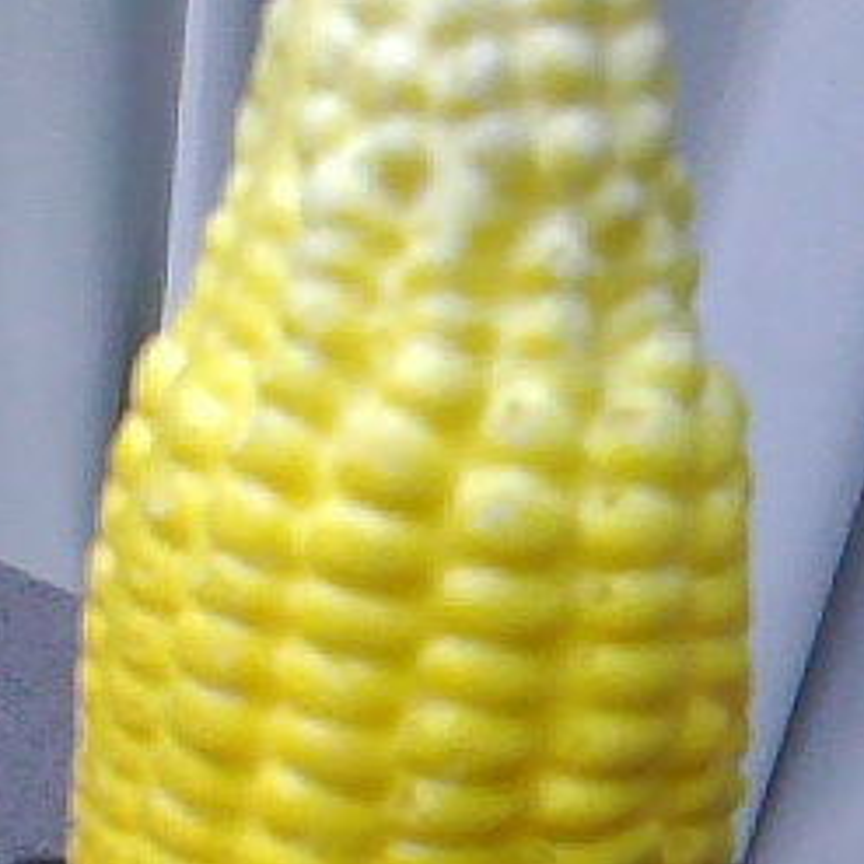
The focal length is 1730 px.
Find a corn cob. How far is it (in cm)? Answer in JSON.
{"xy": [414, 603], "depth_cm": 9.0}
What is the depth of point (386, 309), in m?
0.090
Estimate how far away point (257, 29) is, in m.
0.673
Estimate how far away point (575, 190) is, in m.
0.090
